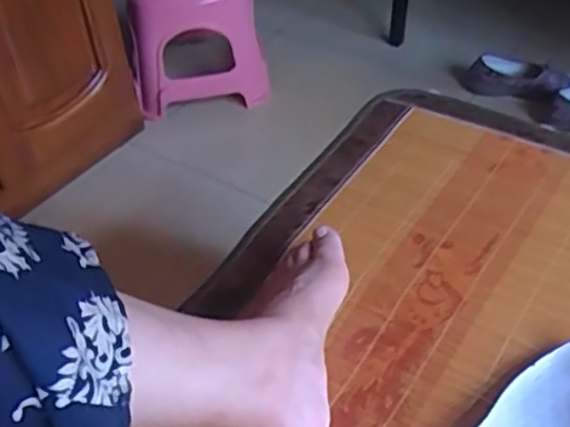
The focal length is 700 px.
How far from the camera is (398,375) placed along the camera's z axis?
61.7 cm

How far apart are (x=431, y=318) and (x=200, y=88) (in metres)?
1.228

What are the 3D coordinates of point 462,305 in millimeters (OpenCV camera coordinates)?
(166, 86, 658)

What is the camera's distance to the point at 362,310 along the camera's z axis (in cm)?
67.2

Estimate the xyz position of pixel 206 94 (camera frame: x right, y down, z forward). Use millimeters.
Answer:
(-198, -296, 1772)

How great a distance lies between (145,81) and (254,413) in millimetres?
1305

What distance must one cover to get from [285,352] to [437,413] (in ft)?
0.490

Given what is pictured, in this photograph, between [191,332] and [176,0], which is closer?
[191,332]

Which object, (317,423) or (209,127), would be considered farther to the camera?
(209,127)

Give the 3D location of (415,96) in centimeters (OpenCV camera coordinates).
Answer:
(16.7, -15.0, 91.6)

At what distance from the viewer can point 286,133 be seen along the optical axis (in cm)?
193.9

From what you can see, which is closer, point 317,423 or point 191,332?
point 191,332

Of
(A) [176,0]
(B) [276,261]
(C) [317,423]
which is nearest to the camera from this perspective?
(C) [317,423]

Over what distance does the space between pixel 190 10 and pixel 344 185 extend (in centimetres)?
99.1

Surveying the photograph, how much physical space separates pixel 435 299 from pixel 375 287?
57 millimetres

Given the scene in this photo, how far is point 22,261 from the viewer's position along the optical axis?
396mm

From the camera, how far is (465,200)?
2.520 feet

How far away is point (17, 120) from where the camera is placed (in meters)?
1.399

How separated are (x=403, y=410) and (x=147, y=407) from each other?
9.63 inches

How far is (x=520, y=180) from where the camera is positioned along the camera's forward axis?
0.787 m

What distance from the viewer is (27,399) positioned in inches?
15.07

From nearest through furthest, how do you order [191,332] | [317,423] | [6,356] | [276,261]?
[6,356], [191,332], [317,423], [276,261]

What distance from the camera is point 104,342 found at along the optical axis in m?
0.421
